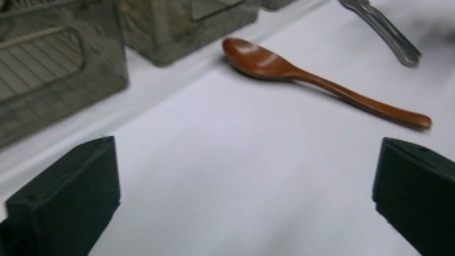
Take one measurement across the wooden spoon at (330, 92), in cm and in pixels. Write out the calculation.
Physical span ~ 17.0 cm
Endpoints: (223, 47), (416, 128)
Apparent span = sqrt((416 - 223)**2 + (128 - 47)**2) = 209 px
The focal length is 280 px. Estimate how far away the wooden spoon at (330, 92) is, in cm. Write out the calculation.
Distance = focal length * physical span / apparent span = 280 * 17.0 / 209 = 22.8 cm
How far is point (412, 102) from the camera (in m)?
0.247
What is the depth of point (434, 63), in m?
0.297
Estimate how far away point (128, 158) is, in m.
0.182
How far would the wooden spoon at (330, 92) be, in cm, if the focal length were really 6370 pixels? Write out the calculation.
Distance = focal length * physical span / apparent span = 6370 * 17.0 / 209 = 518.1 cm
